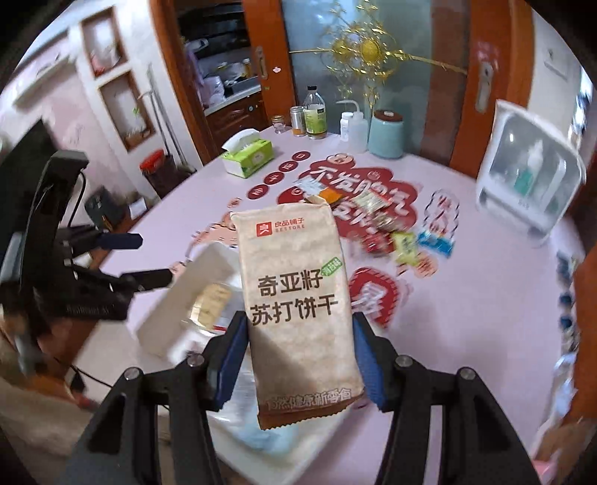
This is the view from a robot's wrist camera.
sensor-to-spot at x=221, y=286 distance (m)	0.382
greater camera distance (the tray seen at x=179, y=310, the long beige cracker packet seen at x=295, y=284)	tray
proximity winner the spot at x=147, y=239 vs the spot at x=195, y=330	spot at x=195, y=330
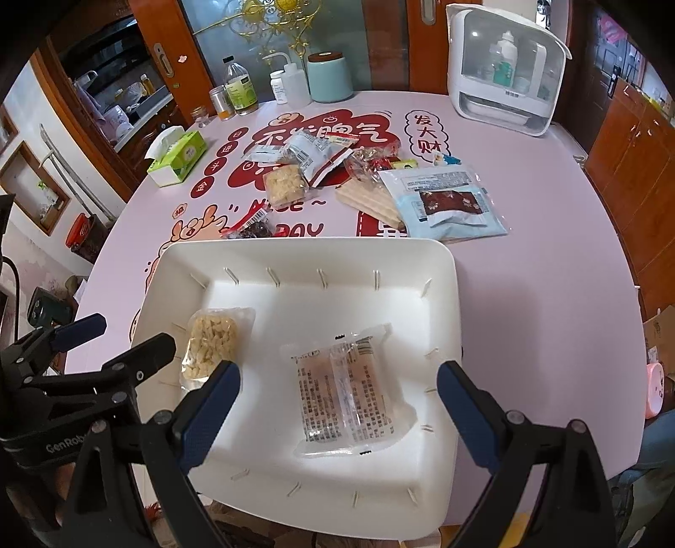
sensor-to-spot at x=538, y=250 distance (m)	0.283
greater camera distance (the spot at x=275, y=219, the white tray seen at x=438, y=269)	spot at x=275, y=219
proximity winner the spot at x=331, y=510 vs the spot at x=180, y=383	spot at x=331, y=510
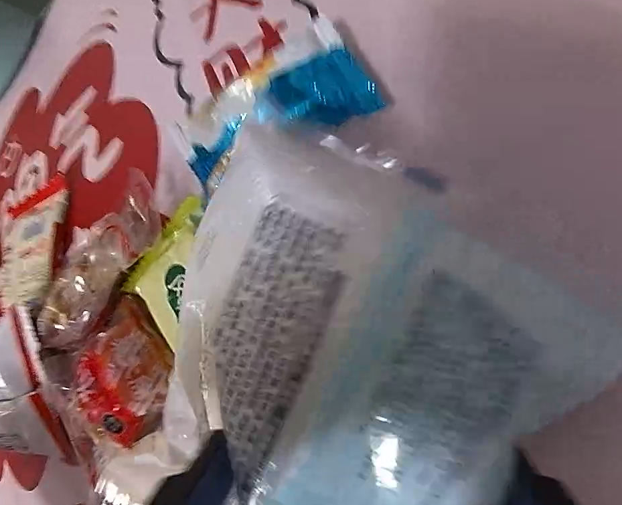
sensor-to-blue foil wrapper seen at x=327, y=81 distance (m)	0.138
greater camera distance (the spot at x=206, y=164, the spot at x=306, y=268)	spot at x=206, y=164
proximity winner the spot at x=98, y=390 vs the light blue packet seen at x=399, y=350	light blue packet seen at x=399, y=350
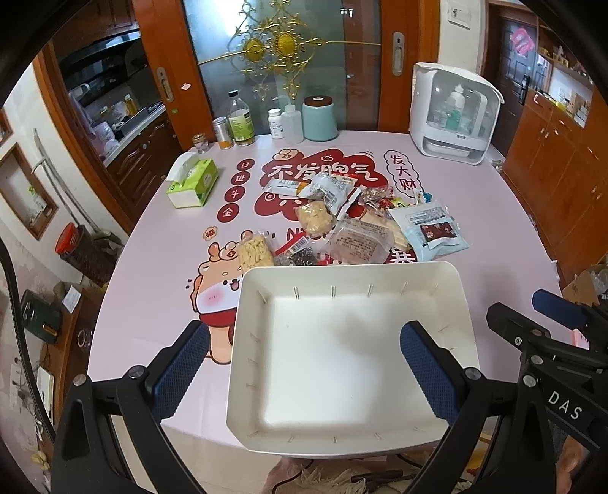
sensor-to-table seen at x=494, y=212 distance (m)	0.458
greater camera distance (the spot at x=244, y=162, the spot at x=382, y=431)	spot at x=244, y=162
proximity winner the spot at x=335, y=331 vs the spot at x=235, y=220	spot at x=335, y=331
